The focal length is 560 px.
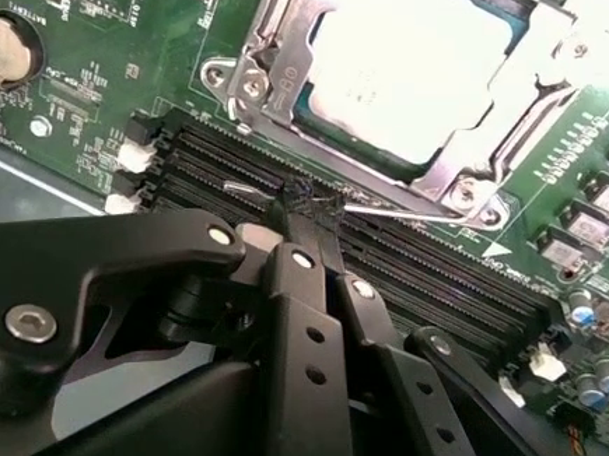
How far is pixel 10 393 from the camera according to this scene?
0.064 m

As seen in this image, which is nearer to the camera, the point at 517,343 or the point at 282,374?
the point at 282,374

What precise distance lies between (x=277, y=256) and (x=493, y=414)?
0.051 meters

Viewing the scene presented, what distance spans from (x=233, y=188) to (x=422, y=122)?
6.4 cm

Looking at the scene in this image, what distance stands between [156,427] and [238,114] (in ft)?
0.384

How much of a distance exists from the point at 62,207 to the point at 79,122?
0.031 metres

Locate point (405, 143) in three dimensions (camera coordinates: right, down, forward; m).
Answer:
(0.028, -0.024, 0.160)

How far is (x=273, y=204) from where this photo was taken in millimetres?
154

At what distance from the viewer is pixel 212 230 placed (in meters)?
0.113

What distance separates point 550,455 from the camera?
0.319ft

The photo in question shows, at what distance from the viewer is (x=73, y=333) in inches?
2.76

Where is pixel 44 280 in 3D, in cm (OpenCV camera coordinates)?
(-3.7, 0.7, 7.5)

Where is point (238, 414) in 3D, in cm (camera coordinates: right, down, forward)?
(-0.9, 2.6, 7.6)

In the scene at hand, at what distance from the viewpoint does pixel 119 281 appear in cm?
8.9

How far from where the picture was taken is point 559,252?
170mm

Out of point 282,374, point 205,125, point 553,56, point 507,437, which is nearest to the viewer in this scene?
point 282,374

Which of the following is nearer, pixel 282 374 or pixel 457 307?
pixel 282 374

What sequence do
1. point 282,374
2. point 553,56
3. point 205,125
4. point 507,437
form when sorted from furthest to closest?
1. point 205,125
2. point 553,56
3. point 507,437
4. point 282,374

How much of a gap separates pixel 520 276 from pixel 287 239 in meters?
0.090

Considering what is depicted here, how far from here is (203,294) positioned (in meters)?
0.106

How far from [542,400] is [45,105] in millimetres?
209

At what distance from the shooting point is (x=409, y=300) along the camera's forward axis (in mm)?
196
